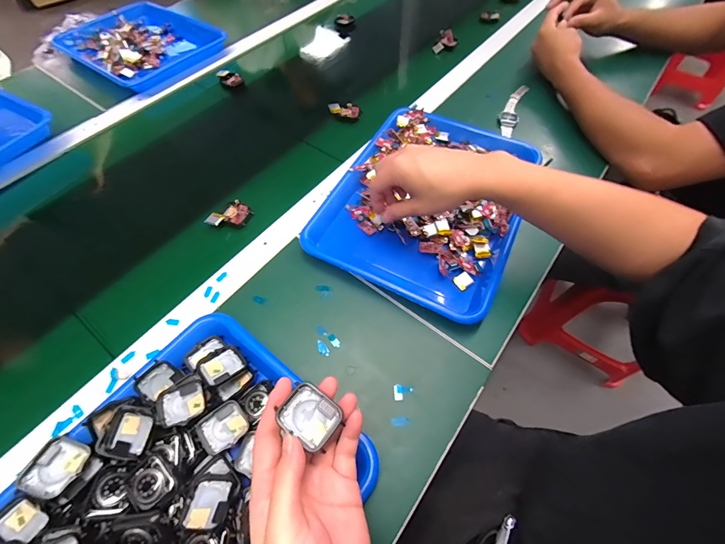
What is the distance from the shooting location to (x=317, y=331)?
0.392 meters

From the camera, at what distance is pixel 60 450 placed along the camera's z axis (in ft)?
0.973

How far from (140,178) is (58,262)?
1.383ft

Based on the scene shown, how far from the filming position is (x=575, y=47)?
1.886ft

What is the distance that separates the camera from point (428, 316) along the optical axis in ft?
1.307

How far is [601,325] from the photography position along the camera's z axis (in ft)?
3.563

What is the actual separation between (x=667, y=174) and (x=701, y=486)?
42.1 centimetres

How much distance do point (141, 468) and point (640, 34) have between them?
1.030 metres

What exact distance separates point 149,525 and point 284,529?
0.150 metres

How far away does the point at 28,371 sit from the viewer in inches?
42.39

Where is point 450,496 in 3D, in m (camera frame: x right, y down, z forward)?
(0.109, 0.277, 0.409)

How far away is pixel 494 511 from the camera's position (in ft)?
1.215

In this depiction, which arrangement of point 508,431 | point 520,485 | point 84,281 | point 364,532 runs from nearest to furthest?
point 364,532 → point 520,485 → point 508,431 → point 84,281

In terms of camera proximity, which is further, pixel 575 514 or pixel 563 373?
pixel 563 373

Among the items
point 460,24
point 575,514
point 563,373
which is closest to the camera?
point 575,514

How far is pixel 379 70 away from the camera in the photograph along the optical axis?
4.209ft

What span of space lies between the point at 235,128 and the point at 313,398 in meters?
1.211

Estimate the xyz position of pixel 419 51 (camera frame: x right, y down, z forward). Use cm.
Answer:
(20.2, -78.5, 117.7)

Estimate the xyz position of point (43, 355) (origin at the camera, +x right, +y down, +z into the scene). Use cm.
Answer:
(-108.2, 28.2, 112.2)

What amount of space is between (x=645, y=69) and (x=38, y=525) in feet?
3.696

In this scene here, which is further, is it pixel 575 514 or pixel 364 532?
pixel 575 514

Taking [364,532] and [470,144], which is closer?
[364,532]

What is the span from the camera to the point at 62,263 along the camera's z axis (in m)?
1.236
